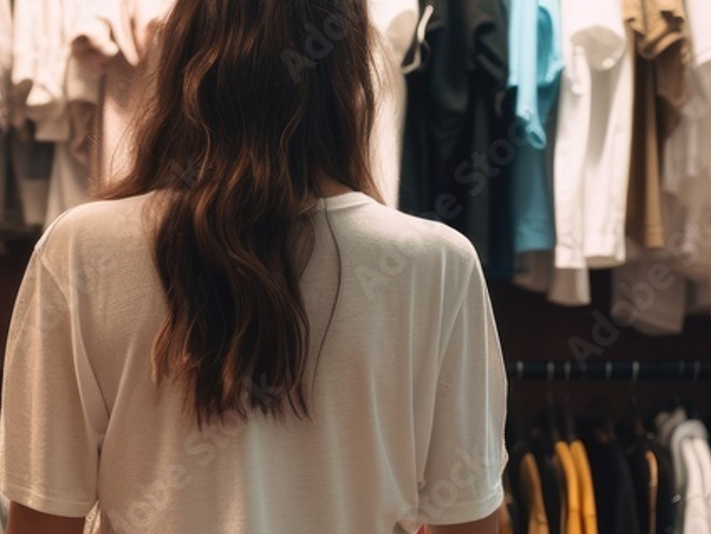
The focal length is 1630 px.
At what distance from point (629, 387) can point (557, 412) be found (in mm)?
246

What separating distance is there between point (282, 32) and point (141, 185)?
19 cm

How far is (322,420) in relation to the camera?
4.86 feet

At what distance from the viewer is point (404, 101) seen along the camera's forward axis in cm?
336

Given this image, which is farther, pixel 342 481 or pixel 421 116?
pixel 421 116

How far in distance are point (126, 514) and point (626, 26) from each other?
219cm

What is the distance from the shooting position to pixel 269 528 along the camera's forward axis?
1464 mm

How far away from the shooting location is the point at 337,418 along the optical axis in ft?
4.90

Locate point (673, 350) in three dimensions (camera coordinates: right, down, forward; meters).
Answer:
(0.76, 0.20, 3.93)

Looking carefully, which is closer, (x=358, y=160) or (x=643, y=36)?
(x=358, y=160)

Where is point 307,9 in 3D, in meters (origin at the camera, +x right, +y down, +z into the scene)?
(-0.04, -0.24, 1.51)

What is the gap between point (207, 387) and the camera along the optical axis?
1.43 metres

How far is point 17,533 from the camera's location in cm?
156

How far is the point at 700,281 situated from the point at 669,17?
1.99 feet

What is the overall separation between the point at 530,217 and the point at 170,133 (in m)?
1.94

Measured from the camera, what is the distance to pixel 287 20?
1500mm

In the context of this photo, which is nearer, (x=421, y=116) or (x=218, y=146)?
(x=218, y=146)

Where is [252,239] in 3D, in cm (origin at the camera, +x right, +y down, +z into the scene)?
(-9, -2, 143)

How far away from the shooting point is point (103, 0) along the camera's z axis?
3.29 metres

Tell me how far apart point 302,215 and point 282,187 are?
3 centimetres

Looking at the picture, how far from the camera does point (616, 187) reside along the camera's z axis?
3.38 meters
